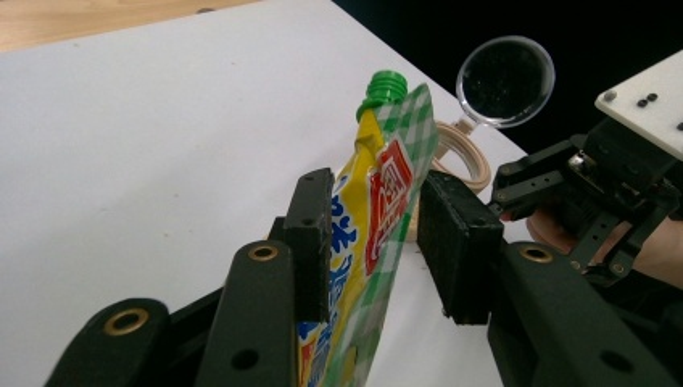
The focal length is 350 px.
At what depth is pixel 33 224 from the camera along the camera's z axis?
0.720 ft

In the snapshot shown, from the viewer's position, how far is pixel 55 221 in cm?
22.6

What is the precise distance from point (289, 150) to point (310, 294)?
0.29m

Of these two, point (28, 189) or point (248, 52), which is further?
point (248, 52)

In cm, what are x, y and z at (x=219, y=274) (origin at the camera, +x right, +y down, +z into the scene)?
(-8.8, 5.9, 25.2)

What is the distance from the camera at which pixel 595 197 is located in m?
0.22

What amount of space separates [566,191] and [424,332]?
0.16 m

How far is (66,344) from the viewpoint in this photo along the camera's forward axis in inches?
7.59

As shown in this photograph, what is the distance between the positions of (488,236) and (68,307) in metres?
0.24

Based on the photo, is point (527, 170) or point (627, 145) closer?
point (627, 145)

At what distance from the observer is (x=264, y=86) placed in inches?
15.69

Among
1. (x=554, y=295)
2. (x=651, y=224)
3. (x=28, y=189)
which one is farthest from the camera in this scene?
(x=28, y=189)

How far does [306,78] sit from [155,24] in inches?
6.92

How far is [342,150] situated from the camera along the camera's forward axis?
39.2 centimetres

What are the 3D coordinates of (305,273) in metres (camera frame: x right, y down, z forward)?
(-0.008, 0.018, 0.078)

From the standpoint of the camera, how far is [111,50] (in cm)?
33.1

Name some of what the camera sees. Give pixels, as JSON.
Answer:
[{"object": "glass", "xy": [506, 79]}, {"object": "pouch", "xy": [379, 200]}]

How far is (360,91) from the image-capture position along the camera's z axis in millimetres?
479
